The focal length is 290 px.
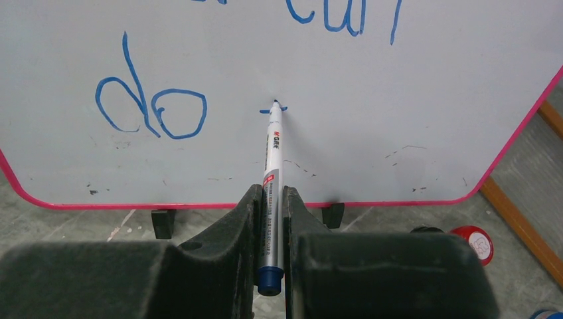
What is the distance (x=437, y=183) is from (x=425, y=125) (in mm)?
79

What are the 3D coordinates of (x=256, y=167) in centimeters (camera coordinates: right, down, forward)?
(-2.5, 0.7, 24.0)

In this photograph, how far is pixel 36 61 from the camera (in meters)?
0.168

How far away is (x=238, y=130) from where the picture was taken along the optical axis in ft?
0.711

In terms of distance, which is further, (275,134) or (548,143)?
(548,143)

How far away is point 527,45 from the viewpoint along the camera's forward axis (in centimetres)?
20.8

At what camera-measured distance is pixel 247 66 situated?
188mm

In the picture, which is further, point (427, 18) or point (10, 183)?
point (10, 183)

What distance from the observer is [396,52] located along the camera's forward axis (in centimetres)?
19.7

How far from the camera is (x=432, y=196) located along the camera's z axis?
0.299 metres

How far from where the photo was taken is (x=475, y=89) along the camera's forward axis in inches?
8.84

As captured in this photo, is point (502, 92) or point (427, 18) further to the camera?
point (502, 92)

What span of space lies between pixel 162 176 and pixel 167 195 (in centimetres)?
2.1

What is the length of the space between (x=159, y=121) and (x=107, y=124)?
0.035 m

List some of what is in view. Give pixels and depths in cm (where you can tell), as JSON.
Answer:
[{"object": "silver marker", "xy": [271, 167], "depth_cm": 14.7}, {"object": "short blue stroke", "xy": [264, 111]}]

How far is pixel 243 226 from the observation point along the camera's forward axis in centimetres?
9.3

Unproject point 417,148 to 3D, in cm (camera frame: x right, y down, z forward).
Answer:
(11.6, -0.9, 25.4)

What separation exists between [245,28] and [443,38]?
0.134 metres
